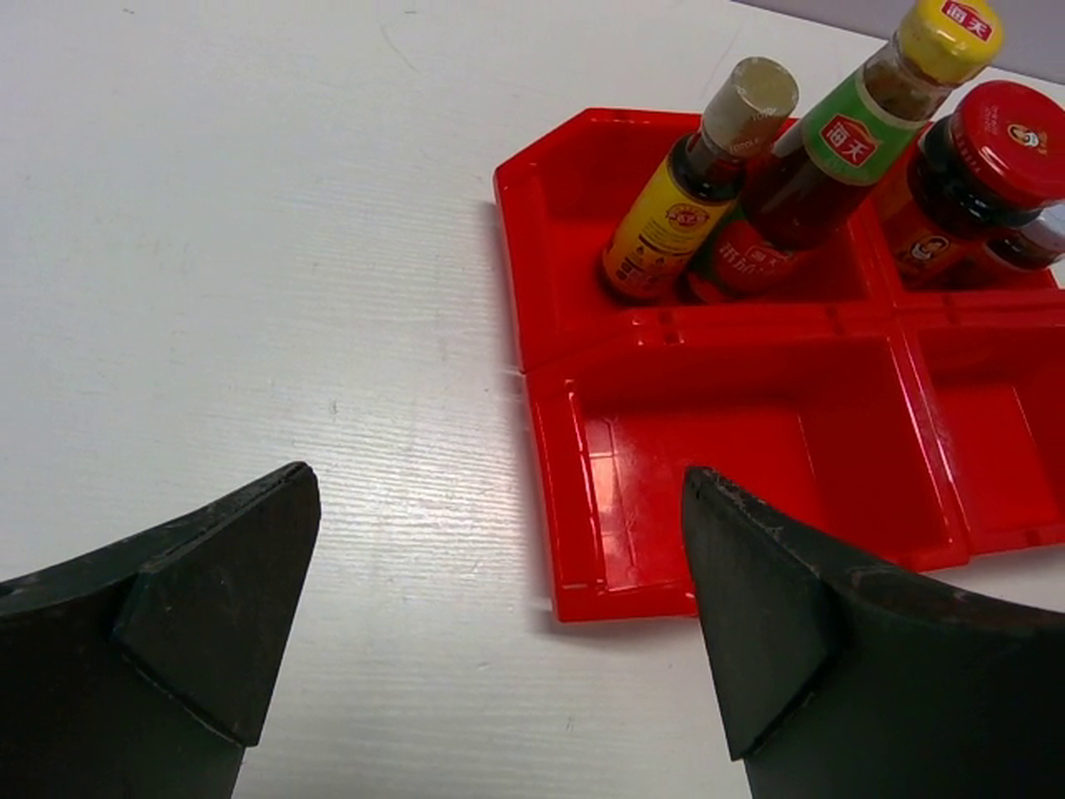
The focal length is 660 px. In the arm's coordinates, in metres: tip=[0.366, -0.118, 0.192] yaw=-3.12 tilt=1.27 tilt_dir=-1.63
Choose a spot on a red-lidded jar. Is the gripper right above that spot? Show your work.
Red-lidded jar: at (985, 167)
Going straight down, the gripper lands at: (422, 572)
Error right in the image ≈ 0.223 m
Error up in the image ≈ 0.162 m
Image right, in the arm's axes = (cos(yaw), sin(yaw)) = (cos(-3.12), sin(-3.12)) = (-1.000, -0.022)
Image up, in the arm's axes = (-sin(yaw), cos(yaw)) = (0.022, -1.000)
Move = error right * image right + error up * image up = 0.223 * (-1.000, -0.022) + 0.162 * (0.022, -1.000) = (-0.219, -0.167) m
New position = tip + move = (0.366, -0.118) + (-0.219, -0.167) = (0.147, -0.285) m
Distance to move = sqrt((-0.219)^2 + (-0.167)^2) = 0.275 m
Lined up (within 0.02 m)? 0.275 >= 0.02, so no
